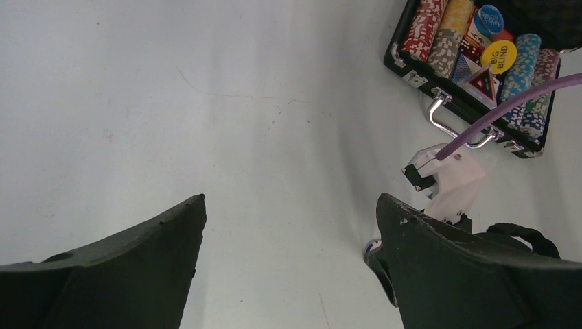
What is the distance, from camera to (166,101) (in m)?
0.330

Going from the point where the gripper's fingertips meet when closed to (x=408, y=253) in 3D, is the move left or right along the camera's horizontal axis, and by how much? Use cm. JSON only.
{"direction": "right", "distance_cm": 4.4}

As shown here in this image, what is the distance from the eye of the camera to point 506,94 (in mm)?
462

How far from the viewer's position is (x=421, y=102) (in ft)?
1.457

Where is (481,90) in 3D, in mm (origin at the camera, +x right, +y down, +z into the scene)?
(280, -111, 436)

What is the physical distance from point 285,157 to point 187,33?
18.8 cm

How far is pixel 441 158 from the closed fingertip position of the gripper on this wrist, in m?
0.153

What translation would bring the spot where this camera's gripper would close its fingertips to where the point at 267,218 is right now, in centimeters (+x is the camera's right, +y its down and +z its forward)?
(-2.9, 4.3, 19.6)

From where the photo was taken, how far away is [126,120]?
0.314m

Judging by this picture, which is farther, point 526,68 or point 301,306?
point 526,68

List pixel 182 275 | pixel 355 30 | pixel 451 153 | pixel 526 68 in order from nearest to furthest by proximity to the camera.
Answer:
pixel 182 275 < pixel 451 153 < pixel 355 30 < pixel 526 68

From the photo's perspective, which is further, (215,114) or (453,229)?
(215,114)

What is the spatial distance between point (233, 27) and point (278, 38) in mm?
59

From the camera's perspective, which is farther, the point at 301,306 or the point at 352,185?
the point at 352,185

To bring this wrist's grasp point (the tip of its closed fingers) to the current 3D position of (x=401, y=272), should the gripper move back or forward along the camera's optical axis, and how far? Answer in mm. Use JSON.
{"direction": "back", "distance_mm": 33}

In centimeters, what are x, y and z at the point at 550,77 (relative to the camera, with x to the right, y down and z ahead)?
(41.7, -14.1, 47.4)

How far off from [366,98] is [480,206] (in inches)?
9.63

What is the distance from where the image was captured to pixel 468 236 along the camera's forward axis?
3.60 inches

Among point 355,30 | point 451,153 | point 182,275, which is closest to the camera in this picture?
point 182,275

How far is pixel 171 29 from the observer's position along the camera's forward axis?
1.129 feet

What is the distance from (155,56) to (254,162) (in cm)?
16.5

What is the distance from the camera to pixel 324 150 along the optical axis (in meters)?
0.381

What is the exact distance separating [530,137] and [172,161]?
1.681ft

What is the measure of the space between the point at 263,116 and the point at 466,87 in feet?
0.988

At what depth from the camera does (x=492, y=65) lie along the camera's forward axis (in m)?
0.457

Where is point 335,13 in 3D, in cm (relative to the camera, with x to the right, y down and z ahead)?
(6.0, -21.7, 42.1)

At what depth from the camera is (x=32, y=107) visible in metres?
0.290
